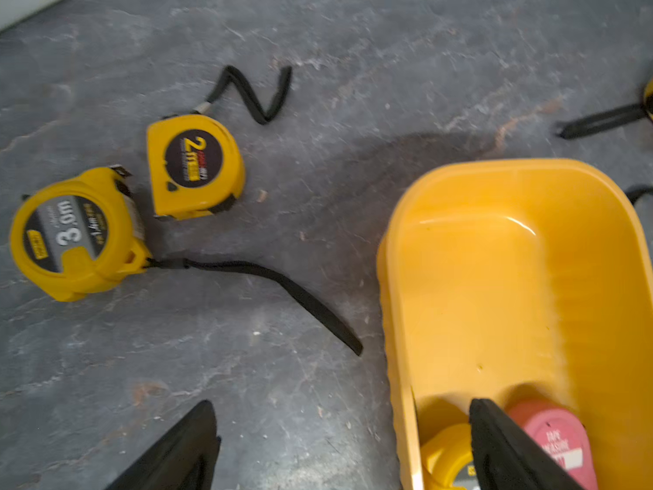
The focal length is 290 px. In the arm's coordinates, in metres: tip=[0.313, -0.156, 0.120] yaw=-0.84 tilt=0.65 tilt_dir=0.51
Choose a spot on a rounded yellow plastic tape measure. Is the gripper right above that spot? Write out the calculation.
Rounded yellow plastic tape measure: pixel (78, 248)
Spot straight below the gripper: (315, 360)
Offset right in the image ≈ -0.131 m
Offset up in the image ≈ 0.064 m
Image right, in the arm's axes = (cos(yaw), sin(yaw)) = (cos(-0.84), sin(-0.84)) = (0.667, -0.745)
Image up, in the arm's axes = (-sin(yaw), cos(yaw)) = (0.745, 0.667)
Move = offset right × image right + offset up × image up = -0.131 × (0.667, -0.745) + 0.064 × (0.745, 0.667) = (-0.040, 0.140) m
Goal = tip + move = (0.313, -0.156) + (-0.040, 0.140) = (0.273, -0.016) m
Distance to move = √((-0.040)² + 0.140²) = 0.146 m
Lined up (within 0.02 m)? 0.146 ≥ 0.02, so no
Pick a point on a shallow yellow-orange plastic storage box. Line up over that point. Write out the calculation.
Shallow yellow-orange plastic storage box: pixel (520, 297)
Spot straight below the gripper: (315, 360)
Offset right in the image ≈ 0.156 m
Offset up in the image ≈ 0.040 m
Image right, in the arm's axes = (cos(yaw), sin(yaw)) = (cos(-0.84), sin(-0.84)) = (0.667, -0.745)
Image up, in the arm's axes = (-sin(yaw), cos(yaw)) = (0.745, 0.667)
Move = offset right × image right + offset up × image up = 0.156 × (0.667, -0.745) + 0.040 × (0.745, 0.667) = (0.134, -0.090) m
Goal = tip + move = (0.313, -0.156) + (0.134, -0.090) = (0.447, -0.246) m
Distance to move = √(0.134² + (-0.090)²) = 0.161 m
Already lined up (within 0.02 m)? 0.161 ≥ 0.02, so no
